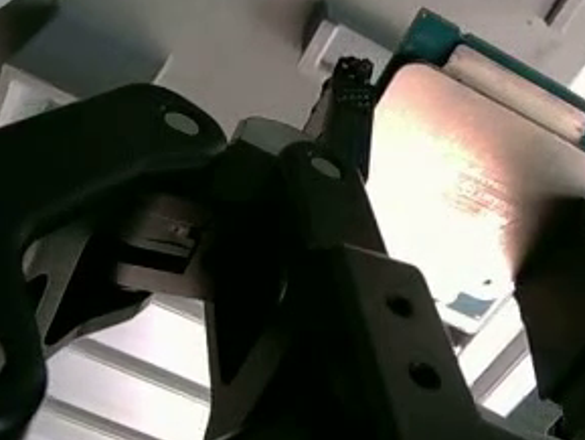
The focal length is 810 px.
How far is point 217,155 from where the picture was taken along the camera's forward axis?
109 mm

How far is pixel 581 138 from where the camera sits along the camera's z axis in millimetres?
136

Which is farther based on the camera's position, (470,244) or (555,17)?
(555,17)

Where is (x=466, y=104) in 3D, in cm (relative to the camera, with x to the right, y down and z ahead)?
(3.0, -2.0, 13.4)

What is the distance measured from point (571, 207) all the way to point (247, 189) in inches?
2.58

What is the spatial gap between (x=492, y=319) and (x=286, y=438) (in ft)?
0.770

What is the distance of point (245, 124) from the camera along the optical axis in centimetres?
12.4

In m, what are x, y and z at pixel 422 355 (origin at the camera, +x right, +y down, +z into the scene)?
(0.013, 0.014, 0.080)

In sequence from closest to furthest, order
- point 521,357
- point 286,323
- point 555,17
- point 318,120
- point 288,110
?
point 286,323
point 318,120
point 555,17
point 288,110
point 521,357

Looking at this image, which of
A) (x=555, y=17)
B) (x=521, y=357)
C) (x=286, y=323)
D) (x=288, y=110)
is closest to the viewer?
(x=286, y=323)

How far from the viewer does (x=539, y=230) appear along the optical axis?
0.146 m

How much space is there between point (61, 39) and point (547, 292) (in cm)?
15.5

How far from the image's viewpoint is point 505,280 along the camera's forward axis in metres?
0.153

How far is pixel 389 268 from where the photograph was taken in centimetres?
9.1

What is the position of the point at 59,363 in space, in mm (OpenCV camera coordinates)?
(-92, 58, 336)

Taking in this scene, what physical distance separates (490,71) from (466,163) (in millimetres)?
17

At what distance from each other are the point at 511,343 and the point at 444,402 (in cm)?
24.2

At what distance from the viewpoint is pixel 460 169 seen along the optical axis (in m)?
0.140

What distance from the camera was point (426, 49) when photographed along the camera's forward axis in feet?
0.435

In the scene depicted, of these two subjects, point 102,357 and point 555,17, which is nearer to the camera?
point 555,17

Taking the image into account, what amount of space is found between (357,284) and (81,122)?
4.0cm

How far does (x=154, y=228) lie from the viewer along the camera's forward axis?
10.7cm
